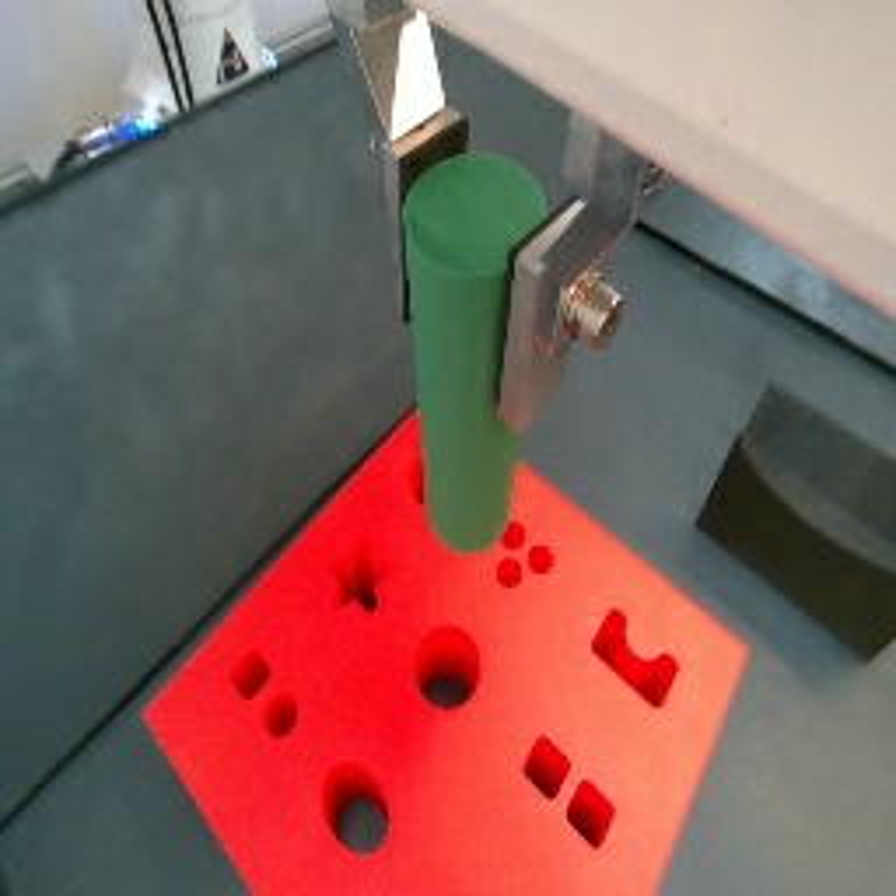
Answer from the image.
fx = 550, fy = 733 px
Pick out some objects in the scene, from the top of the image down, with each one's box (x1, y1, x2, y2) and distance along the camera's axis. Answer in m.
1. black curved block: [696, 385, 896, 658], 0.398 m
2. red board with holes: [147, 416, 746, 896], 0.281 m

